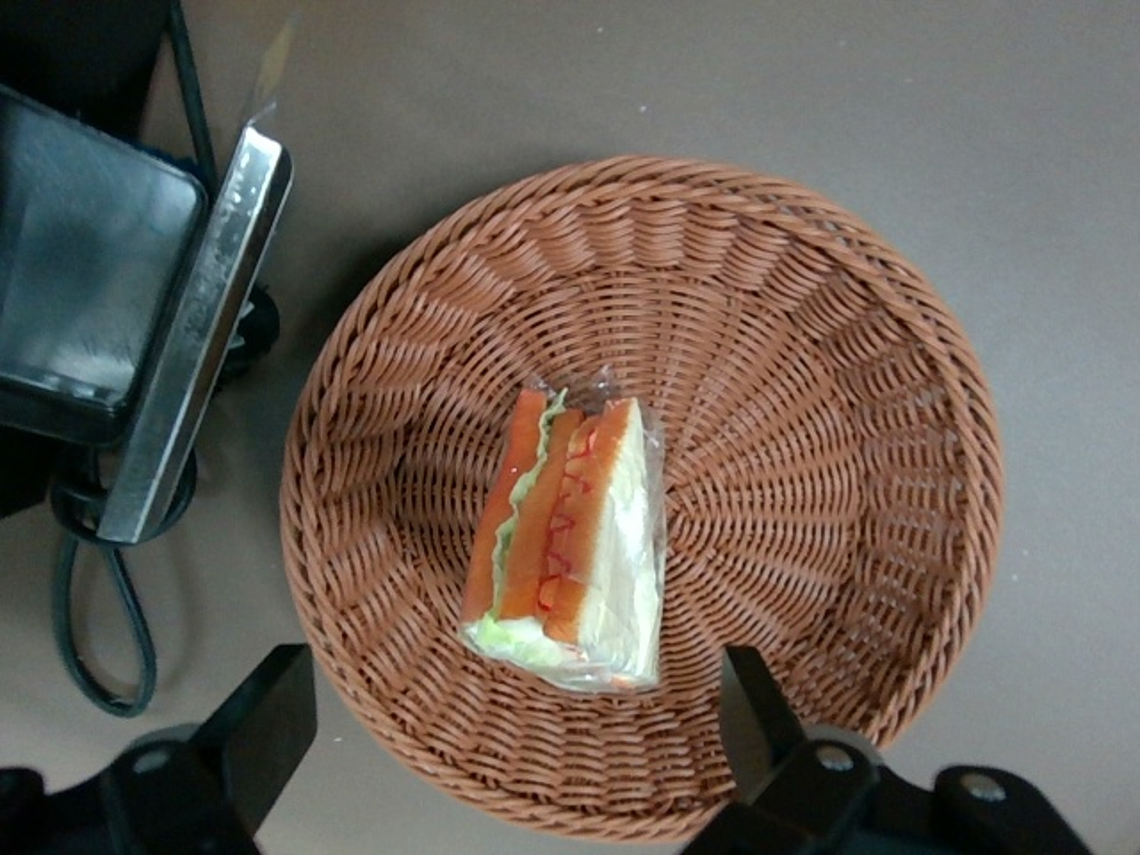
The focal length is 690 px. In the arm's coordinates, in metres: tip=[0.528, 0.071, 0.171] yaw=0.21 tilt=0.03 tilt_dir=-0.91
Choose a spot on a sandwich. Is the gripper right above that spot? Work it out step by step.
Sandwich: at (567, 542)
Going straight down, the gripper lands at: (532, 575)
Error right in the image ≈ 0.012 m
Error up in the image ≈ 0.007 m
Image right, in the arm's axes = (cos(yaw), sin(yaw)) = (cos(0.21), sin(0.21)) = (0.978, 0.208)
Image up, in the arm's axes = (-sin(yaw), cos(yaw)) = (-0.208, 0.978)
Move = error right × image right + error up × image up = 0.012 × (0.978, 0.208) + 0.007 × (-0.208, 0.978) = (0.010, 0.009) m
Goal = tip + move = (0.528, 0.071) + (0.010, 0.009) = (0.538, 0.080) m
Length of the move = √(0.010² + 0.009²) = 0.013 m
Lined up (within 0.02 m)? 0.013 < 0.02, so yes
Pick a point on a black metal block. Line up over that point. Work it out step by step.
Black metal block: at (107, 285)
Going straight down, the gripper lands at: (532, 575)
Error right in the image ≈ -0.156 m
Error up in the image ≈ 0.092 m
Image right, in the arm's axes = (cos(yaw), sin(yaw)) = (cos(0.21), sin(0.21)) = (0.978, 0.208)
Image up, in the arm's axes = (-sin(yaw), cos(yaw)) = (-0.208, 0.978)
Move = error right × image right + error up × image up = -0.156 × (0.978, 0.208) + 0.092 × (-0.208, 0.978) = (-0.172, 0.058) m
Goal = tip + move = (0.528, 0.071) + (-0.172, 0.058) = (0.356, 0.129) m
Length of the move = √((-0.172)² + 0.058²) = 0.182 m
Lined up before the move (within 0.02 m)? 0.182 ≥ 0.02, so no
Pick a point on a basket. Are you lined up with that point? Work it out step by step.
Basket: at (838, 464)
Going straight down, the gripper lands at: (532, 575)
Error right in the image ≈ 0.136 m
Error up in the image ≈ 0.008 m
Image right, in the arm's axes = (cos(yaw), sin(yaw)) = (cos(0.21), sin(0.21)) = (0.978, 0.208)
Image up, in the arm's axes = (-sin(yaw), cos(yaw)) = (-0.208, 0.978)
Move = error right × image right + error up × image up = 0.136 × (0.978, 0.208) + 0.008 × (-0.208, 0.978) = (0.131, 0.036) m
Goal = tip + move = (0.528, 0.071) + (0.131, 0.036) = (0.659, 0.107) m
Length of the move = √(0.131² + 0.036²) = 0.136 m
Lined up (within 0.02 m)? 0.136 ≥ 0.02, so no
